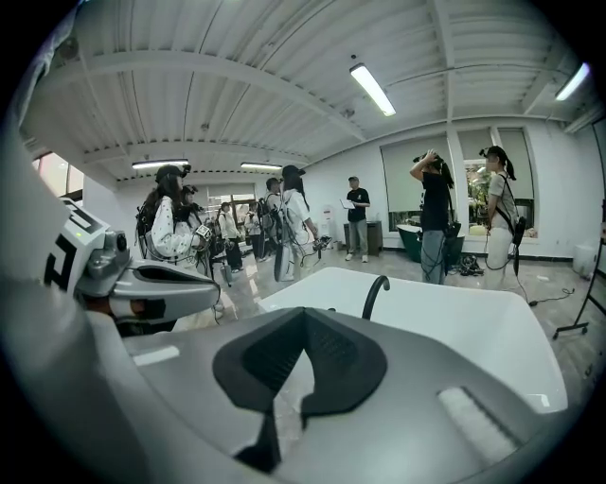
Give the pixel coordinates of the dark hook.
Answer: <373, 293>
